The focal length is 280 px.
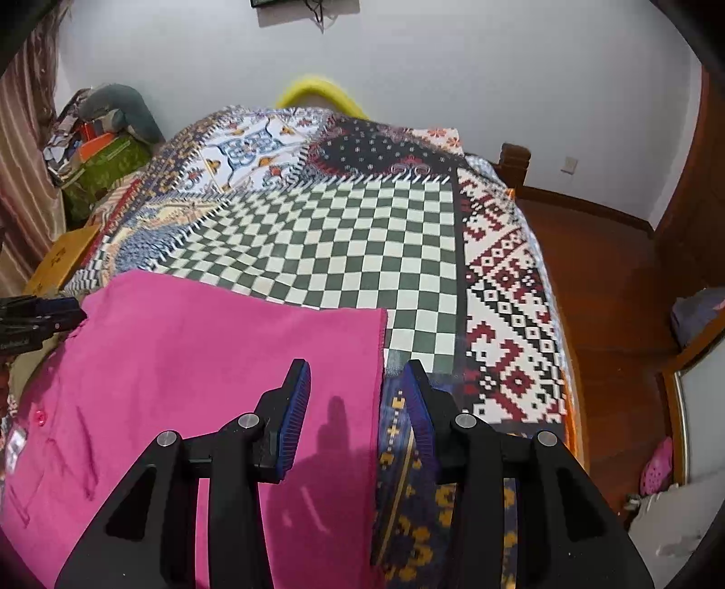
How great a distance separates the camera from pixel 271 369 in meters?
0.169

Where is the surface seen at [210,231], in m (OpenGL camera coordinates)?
(-0.156, 0.074, -0.270)

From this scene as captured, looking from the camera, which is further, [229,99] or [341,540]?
[229,99]

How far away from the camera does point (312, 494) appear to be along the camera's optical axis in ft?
0.393

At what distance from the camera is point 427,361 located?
0.555ft

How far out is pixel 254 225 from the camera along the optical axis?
0.906ft

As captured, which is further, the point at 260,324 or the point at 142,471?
the point at 260,324

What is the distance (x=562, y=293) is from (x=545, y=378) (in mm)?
1011

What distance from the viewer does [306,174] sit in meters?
0.309

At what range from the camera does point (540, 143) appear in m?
0.949

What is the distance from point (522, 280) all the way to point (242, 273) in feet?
0.749

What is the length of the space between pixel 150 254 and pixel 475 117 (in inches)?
49.84

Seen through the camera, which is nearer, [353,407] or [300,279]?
[353,407]

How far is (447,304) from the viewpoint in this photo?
18.8 cm

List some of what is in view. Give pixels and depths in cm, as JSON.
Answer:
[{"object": "patchwork-covered bed", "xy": [345, 227], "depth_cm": 24.6}]

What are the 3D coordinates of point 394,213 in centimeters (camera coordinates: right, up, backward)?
(3.6, 7.9, -24.3)

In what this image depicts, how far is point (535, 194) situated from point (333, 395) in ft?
4.989

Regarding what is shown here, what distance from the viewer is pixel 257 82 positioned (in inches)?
35.49
